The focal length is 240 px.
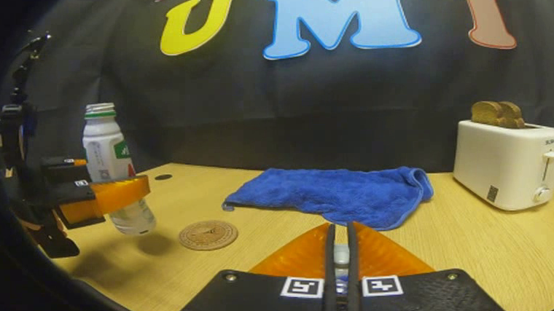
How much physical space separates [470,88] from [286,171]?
482mm

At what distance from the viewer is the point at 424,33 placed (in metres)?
0.388

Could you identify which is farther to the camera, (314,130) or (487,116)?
(314,130)

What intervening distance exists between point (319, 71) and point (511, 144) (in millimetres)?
430

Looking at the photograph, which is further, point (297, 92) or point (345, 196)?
point (297, 92)

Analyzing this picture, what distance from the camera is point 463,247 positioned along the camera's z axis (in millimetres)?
195

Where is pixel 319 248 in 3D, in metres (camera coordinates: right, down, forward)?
(0.019, 0.051, 0.107)

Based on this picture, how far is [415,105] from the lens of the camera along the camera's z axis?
450 millimetres

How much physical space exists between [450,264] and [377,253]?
0.566ft

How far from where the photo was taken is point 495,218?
0.730 ft

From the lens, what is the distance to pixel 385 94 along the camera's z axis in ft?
1.543

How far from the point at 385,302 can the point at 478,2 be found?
681 mm

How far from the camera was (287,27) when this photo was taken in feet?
1.696

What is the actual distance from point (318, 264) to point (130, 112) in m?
0.855

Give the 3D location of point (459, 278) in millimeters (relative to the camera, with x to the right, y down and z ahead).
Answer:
(62, 51, 55)

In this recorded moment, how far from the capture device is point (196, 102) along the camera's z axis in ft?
2.308

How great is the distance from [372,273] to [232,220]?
0.329m

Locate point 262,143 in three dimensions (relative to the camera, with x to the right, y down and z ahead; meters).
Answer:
(-0.041, -0.037, 0.651)

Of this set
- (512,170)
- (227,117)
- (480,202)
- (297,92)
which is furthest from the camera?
(227,117)

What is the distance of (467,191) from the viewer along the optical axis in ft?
1.100

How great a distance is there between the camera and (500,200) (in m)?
0.236

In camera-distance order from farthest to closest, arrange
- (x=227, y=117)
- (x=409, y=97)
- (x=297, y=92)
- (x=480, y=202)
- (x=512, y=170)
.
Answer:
(x=227, y=117), (x=297, y=92), (x=409, y=97), (x=480, y=202), (x=512, y=170)

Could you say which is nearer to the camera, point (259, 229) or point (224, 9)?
point (259, 229)
